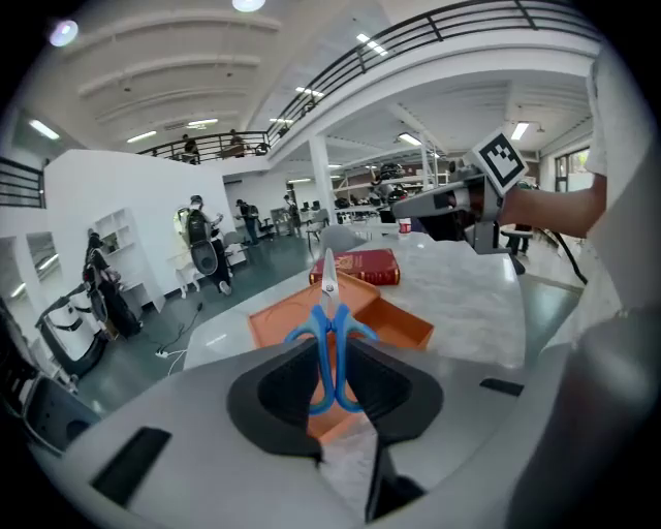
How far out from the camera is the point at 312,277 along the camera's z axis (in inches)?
18.99

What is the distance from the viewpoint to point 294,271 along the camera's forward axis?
2595 millimetres

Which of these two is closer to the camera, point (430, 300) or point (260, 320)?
point (260, 320)

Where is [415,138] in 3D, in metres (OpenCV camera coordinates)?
(2.001, -2.927, 2.841)

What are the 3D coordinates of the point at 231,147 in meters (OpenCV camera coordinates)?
(-3.129, -3.643, 3.753)

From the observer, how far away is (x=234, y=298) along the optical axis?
2.001 meters

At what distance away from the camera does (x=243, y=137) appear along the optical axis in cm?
397.5

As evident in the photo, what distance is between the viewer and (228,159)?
11.308 ft

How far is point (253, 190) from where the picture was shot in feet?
15.999

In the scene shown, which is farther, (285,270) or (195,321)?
(285,270)

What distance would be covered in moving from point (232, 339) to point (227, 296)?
2197 millimetres

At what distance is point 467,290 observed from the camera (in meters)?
0.332

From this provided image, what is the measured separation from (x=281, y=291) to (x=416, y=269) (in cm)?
46.9

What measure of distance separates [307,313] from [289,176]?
636.2 centimetres

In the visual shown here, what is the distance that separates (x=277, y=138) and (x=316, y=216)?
361.0 centimetres

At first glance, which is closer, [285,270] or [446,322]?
[446,322]

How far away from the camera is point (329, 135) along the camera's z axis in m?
3.347

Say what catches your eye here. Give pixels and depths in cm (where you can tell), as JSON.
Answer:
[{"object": "box", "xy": [399, 321], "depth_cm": 27.1}, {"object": "scissors", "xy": [331, 310]}]
